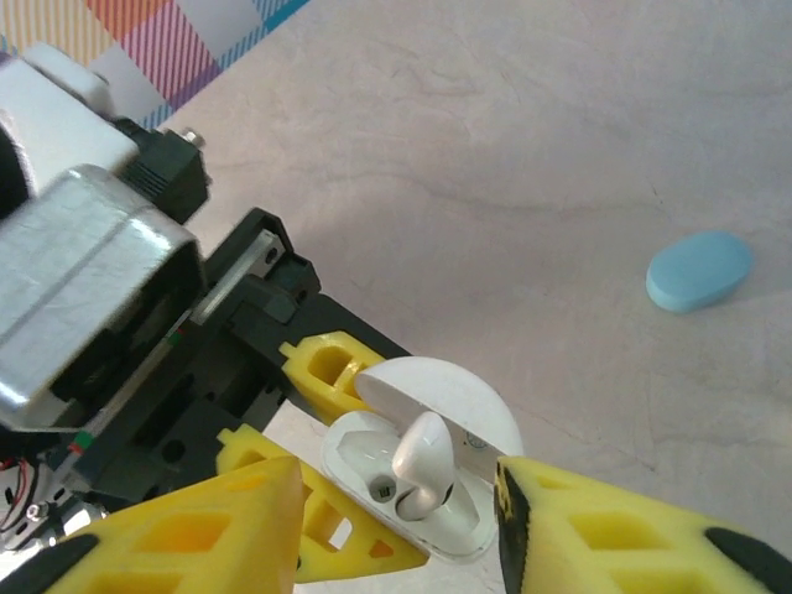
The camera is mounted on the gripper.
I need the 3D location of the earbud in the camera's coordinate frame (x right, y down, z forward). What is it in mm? 8, 35, 109
